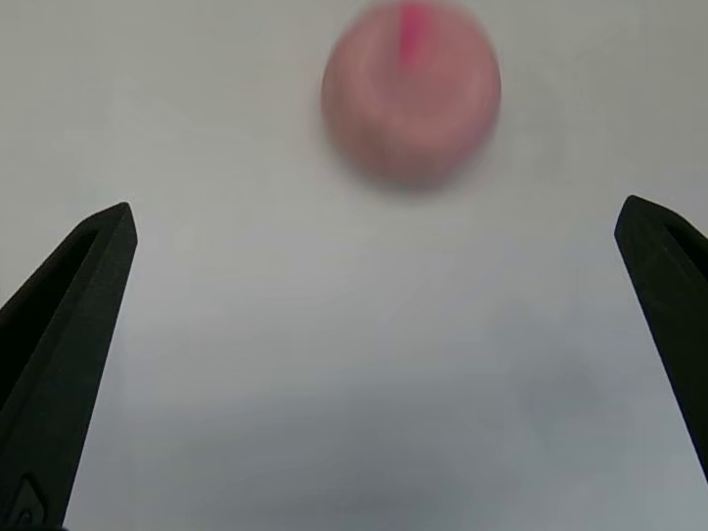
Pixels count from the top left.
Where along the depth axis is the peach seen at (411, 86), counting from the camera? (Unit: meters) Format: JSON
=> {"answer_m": 0.209}
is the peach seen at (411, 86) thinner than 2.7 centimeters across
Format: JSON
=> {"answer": false}
